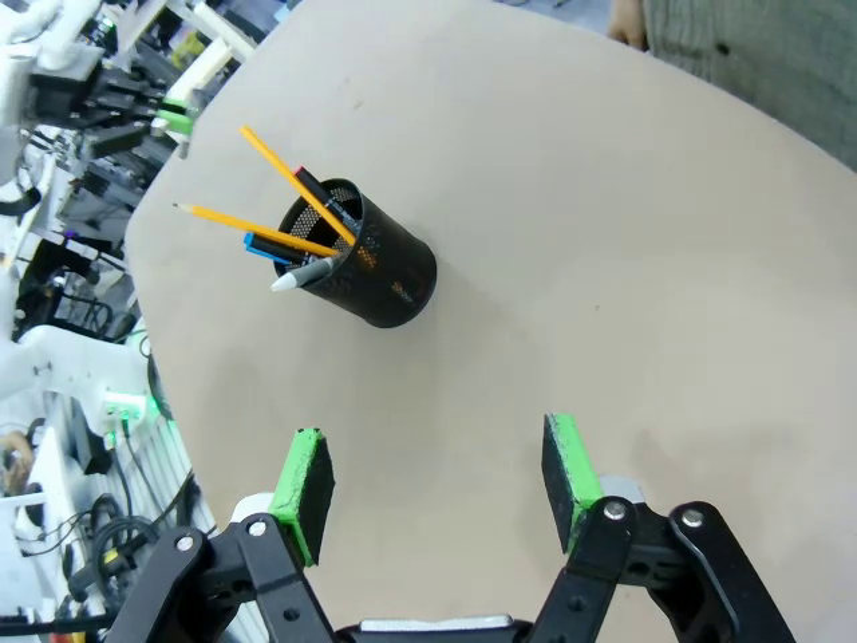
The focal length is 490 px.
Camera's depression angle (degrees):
56
